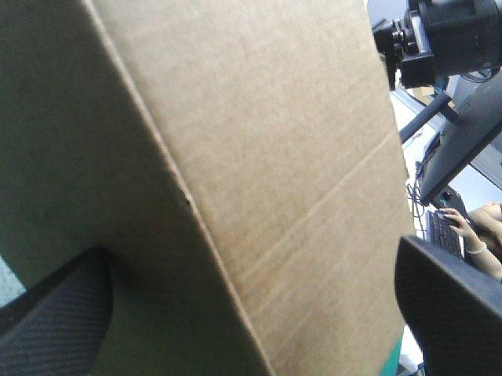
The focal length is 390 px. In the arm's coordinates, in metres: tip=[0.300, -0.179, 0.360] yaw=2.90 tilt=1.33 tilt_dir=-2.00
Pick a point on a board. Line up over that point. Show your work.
Board: pixel (274, 156)
Where the gripper would land: (253, 270)
Offset right in the picture ≈ -0.009 m (as if seen from straight overhead; perspective puts the point's pixel right of the landing spot)
Offset up in the picture ≈ 0.025 m
Picture right, in the arm's axes = (cos(yaw), sin(yaw)) = (cos(2.90), sin(2.90)) = (-0.971, 0.239)
Picture up, in the arm's axes = (-sin(yaw), cos(yaw)) = (-0.239, -0.971)
Move = offset right · picture right + offset up · picture up = -0.009 · (-0.971, 0.239) + 0.025 · (-0.239, -0.971) = (0.003, -0.026) m
Goal = tip + move = (0.300, -0.179) + (0.003, -0.026) = (0.303, -0.205) m
Length of the move = √(0.003² + (-0.026)²) = 0.026 m
Lined up before moving (within 0.02 m)? 0.026 ≥ 0.02, so no
